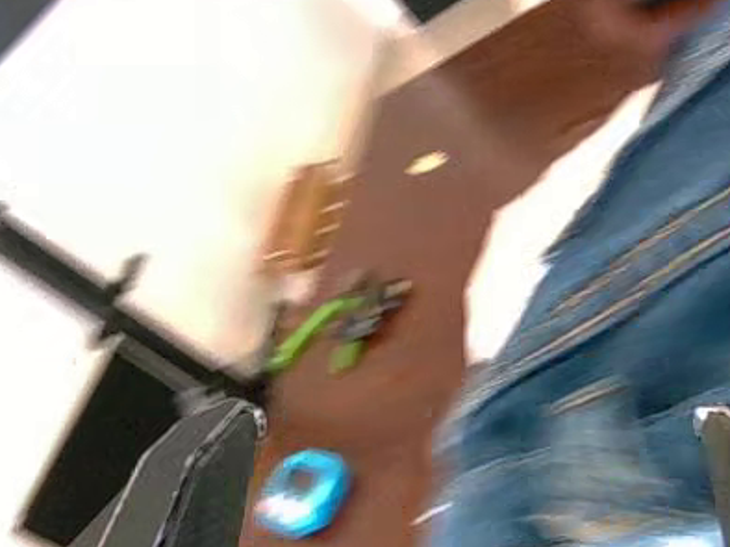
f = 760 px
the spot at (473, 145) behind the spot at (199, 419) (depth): 70.3 centimetres
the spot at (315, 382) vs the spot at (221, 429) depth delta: 64.1 centimetres
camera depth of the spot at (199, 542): 8.3 centimetres
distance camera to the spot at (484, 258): 65.6 centimetres
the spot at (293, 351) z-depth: 79.9 centimetres
